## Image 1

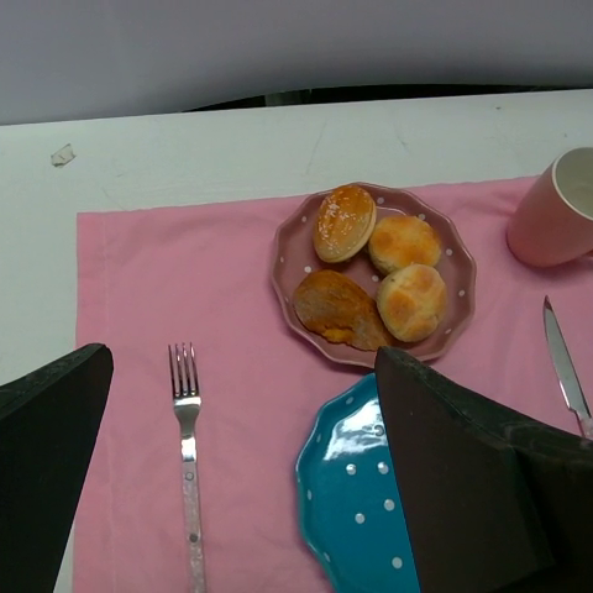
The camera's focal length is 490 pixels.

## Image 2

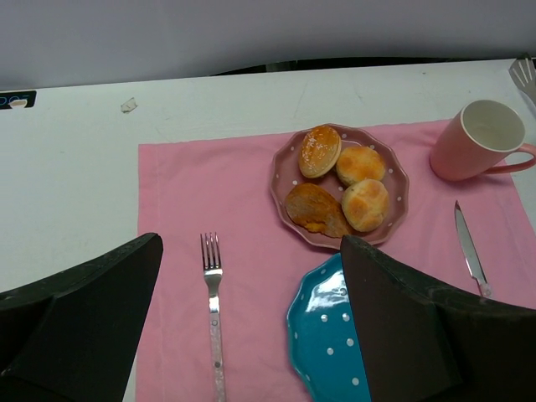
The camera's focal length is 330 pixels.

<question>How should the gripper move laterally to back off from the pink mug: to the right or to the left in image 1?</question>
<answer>left</answer>
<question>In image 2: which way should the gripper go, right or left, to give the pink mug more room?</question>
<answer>left</answer>
